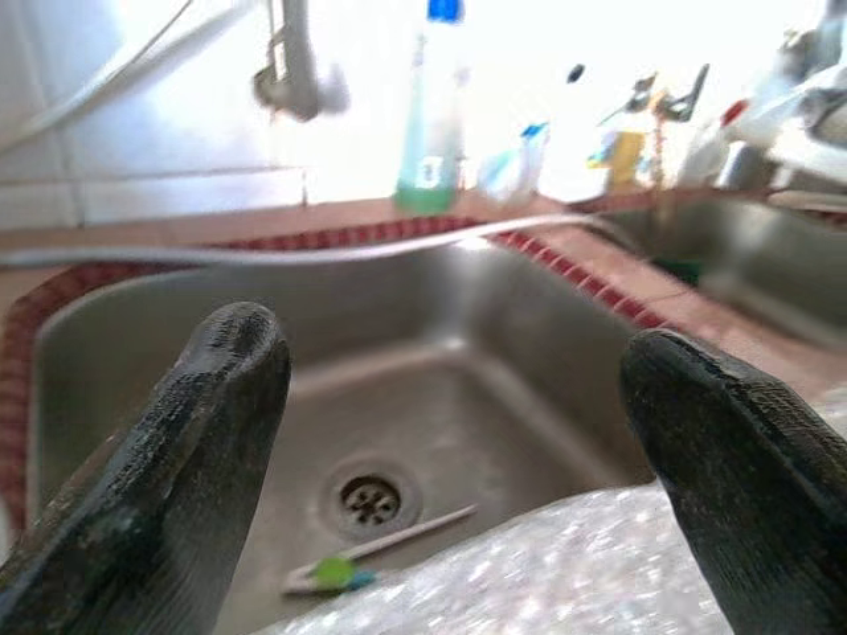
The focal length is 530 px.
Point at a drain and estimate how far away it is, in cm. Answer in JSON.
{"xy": [372, 496], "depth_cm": 45.4}
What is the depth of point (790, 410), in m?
0.069
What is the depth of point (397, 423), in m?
0.517
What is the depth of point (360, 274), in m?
0.492
